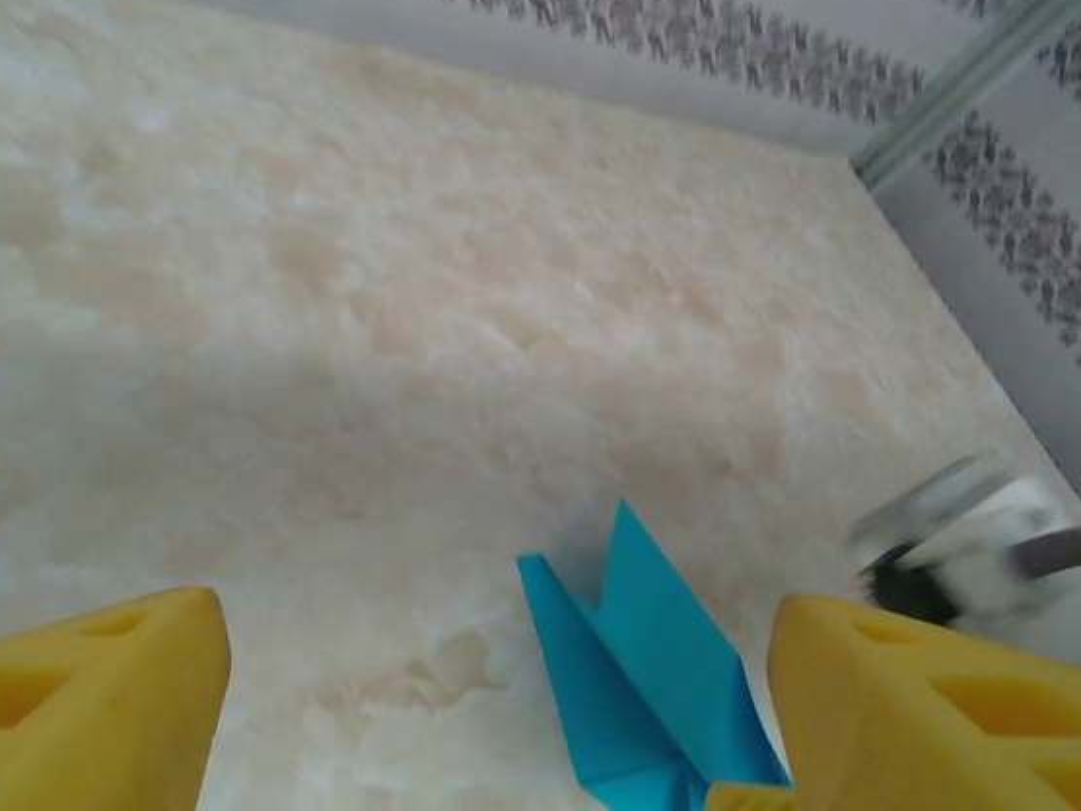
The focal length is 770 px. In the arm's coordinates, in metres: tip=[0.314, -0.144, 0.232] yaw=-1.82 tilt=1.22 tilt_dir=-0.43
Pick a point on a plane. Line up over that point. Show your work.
Plane: pixel (652, 675)
Where the gripper would land: below the image
Error right in the image ≈ 0.179 m
Error up in the image ≈ 0.081 m
Image right, in the arm's axes = (cos(yaw), sin(yaw)) = (cos(-1.82), sin(-1.82)) = (-0.247, -0.969)
Image up, in the arm's axes = (-sin(yaw), cos(yaw)) = (0.969, -0.247)
Move = error right × image right + error up × image up = 0.179 × (-0.247, -0.969) + 0.081 × (0.969, -0.247) = (0.034, -0.193) m
Target = tip + move = (0.314, -0.144) + (0.034, -0.193) = (0.348, -0.337) m
Length of the move = √(0.034² + (-0.193)²) = 0.196 m
Lined up to begin with (within 0.02 m)? 0.196 ≥ 0.02, so no
